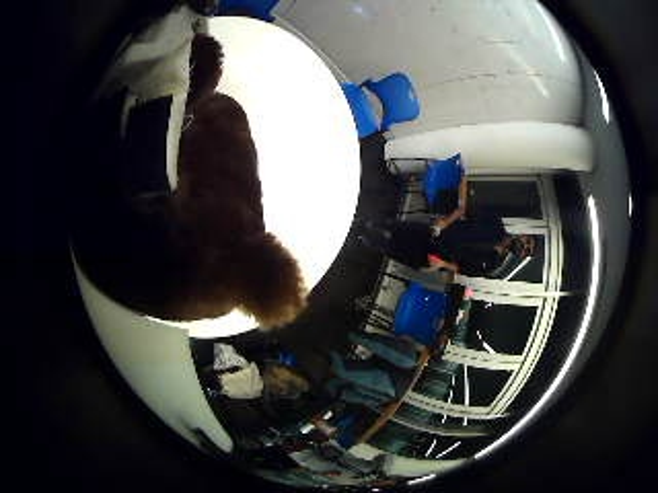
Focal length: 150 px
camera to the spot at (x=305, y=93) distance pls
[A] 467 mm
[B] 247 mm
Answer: A
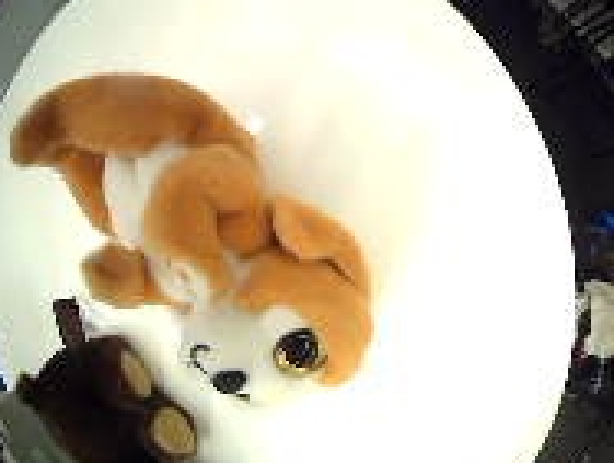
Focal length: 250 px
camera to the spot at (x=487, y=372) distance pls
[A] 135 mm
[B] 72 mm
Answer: A
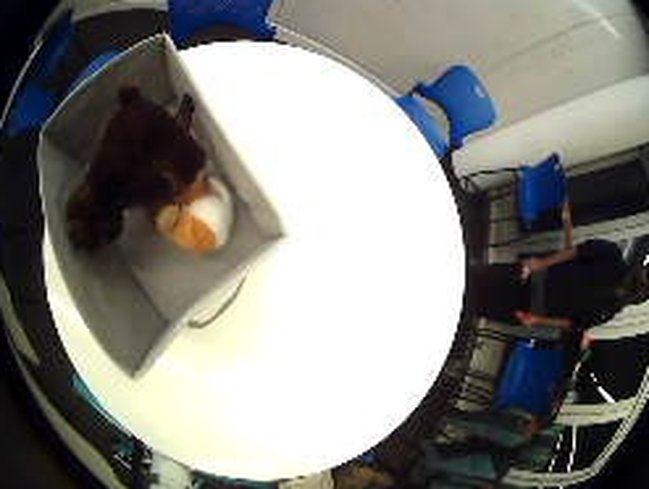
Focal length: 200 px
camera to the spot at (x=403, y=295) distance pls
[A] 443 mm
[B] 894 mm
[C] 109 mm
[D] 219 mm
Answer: A
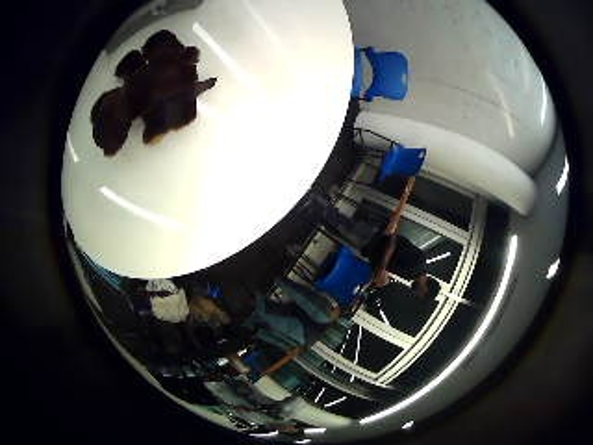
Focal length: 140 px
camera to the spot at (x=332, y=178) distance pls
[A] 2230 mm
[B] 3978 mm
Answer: A
